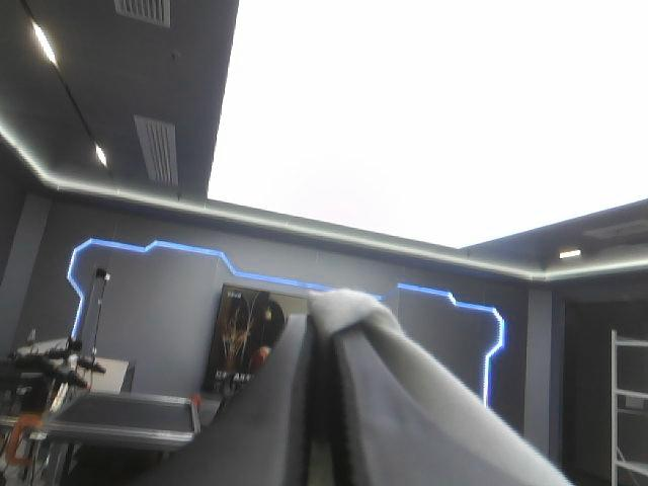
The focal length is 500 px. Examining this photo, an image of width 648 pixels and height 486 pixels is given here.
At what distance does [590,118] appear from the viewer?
223.7 centimetres

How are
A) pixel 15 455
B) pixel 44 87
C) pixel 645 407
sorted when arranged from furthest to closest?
pixel 645 407, pixel 44 87, pixel 15 455

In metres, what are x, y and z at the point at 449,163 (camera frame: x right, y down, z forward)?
(0.696, -0.295, 2.703)

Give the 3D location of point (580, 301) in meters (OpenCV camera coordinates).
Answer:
(2.233, 0.714, 4.331)

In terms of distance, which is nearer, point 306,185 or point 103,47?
point 103,47

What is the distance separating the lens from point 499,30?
5.965ft

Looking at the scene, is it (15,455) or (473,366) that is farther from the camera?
(473,366)

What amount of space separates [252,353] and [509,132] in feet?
7.163

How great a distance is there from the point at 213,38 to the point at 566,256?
3.346m

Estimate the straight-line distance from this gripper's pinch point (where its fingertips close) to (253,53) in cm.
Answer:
206.7

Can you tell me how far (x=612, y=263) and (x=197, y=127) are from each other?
10.597 ft

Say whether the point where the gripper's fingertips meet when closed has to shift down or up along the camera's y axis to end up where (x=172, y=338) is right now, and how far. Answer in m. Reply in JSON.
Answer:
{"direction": "down", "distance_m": 0.789}

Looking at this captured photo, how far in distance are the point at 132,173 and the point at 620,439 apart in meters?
4.101

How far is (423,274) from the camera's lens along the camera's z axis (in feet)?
13.401

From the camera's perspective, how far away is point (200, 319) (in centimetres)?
348.9

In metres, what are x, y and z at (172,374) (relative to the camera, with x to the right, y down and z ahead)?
(-0.975, 1.035, 3.335)

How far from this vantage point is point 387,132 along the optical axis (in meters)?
2.484

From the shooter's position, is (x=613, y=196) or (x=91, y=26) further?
(x=613, y=196)

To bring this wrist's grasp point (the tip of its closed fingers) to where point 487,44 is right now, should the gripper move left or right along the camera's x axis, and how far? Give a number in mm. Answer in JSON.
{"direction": "right", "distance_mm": 623}

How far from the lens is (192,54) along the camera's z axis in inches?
85.60

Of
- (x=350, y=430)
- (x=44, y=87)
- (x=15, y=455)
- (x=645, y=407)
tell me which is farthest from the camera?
(x=645, y=407)

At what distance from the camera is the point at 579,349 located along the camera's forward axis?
13.999 ft

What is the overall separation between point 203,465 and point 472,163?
2.766 meters

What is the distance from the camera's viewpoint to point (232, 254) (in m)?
3.695

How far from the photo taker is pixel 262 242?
12.374 ft

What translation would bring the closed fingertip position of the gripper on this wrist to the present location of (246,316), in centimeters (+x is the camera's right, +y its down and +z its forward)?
(-51.7, 66.1, 340.0)

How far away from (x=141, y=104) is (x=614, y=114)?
7.358 feet
